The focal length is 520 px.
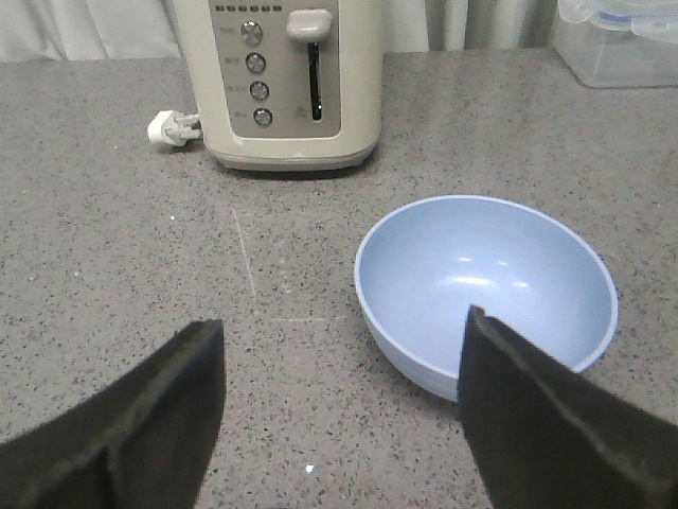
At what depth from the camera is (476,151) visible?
0.462 metres

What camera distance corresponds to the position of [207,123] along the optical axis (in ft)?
1.324

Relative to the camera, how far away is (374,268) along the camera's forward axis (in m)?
0.301

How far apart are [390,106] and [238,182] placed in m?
0.185

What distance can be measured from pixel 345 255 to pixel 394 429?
0.432ft

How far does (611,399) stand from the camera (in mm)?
78

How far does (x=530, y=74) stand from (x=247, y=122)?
1.113 feet

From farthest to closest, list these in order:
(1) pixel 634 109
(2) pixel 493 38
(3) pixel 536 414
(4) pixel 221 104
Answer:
1. (2) pixel 493 38
2. (1) pixel 634 109
3. (4) pixel 221 104
4. (3) pixel 536 414

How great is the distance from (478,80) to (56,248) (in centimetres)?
43.5

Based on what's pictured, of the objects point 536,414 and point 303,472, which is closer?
point 536,414

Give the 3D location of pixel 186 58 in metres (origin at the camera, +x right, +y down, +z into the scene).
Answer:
(-0.109, -0.122, 0.371)

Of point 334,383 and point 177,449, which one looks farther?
point 334,383

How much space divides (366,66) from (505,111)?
0.664 ft

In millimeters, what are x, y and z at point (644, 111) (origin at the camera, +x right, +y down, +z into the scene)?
(293, -115, 505)

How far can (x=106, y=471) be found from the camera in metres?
0.067

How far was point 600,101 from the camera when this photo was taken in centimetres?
52.0

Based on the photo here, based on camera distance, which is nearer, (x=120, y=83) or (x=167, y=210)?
(x=167, y=210)

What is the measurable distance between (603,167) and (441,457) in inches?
11.73

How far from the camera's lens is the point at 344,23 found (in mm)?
342

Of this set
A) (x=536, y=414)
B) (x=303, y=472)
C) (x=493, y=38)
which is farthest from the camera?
(x=493, y=38)

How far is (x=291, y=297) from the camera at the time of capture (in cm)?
33.9

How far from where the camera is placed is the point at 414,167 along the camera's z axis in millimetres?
446

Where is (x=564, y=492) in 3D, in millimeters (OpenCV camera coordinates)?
(32, 38, 76)
